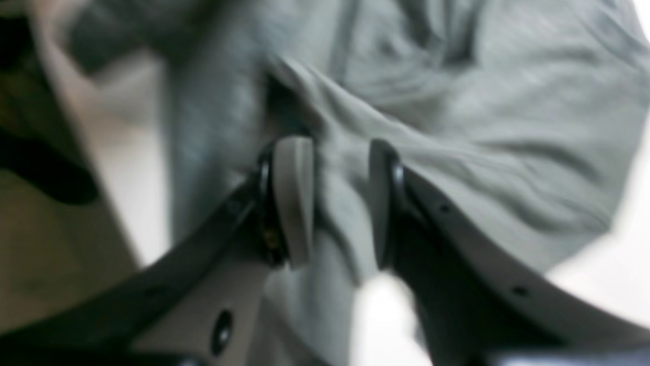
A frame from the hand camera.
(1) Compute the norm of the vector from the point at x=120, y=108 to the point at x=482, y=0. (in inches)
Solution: Around 10.3 in, point to point.
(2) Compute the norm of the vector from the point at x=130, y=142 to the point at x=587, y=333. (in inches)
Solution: Around 8.8 in, point to point.
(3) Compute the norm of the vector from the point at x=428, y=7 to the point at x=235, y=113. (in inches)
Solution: Around 6.1 in, point to point.
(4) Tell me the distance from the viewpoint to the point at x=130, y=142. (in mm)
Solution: Estimated at 195 mm.
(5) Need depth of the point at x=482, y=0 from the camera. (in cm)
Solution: It's about 22.4 cm away.
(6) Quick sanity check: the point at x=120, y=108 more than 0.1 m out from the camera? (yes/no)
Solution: Yes.
